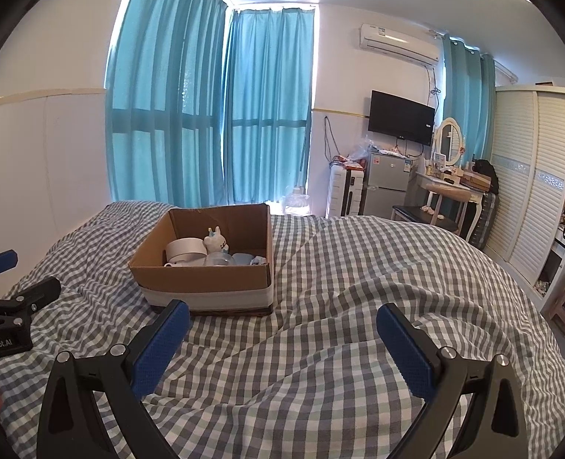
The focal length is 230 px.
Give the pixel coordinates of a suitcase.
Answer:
[345, 192]

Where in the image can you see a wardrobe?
(535, 181)

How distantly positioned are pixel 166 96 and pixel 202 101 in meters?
0.521

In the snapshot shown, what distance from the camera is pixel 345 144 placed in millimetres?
2155

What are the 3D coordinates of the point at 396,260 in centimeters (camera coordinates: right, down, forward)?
(19.5, 5.2, 35.4)

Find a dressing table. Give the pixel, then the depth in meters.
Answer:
(476, 199), 1.711 meters

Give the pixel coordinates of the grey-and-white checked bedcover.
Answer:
[358,321]

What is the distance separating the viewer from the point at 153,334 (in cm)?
6.9

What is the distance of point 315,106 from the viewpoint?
206.7 centimetres

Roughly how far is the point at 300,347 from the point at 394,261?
0.214m

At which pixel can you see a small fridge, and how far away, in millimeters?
[385,185], 1882 millimeters

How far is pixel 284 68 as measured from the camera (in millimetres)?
1980

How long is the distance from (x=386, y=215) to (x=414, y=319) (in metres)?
1.929

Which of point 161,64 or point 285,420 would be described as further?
point 161,64

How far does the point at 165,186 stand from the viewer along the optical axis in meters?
1.382

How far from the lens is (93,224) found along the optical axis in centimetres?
56.9

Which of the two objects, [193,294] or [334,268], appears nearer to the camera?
[193,294]

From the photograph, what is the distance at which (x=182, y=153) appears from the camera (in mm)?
1528

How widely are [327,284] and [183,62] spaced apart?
1.760 meters

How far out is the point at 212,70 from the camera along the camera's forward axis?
5.438 feet

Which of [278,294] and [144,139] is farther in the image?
[144,139]

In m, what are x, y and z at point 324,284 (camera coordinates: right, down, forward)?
(0.070, 0.091, 0.366)
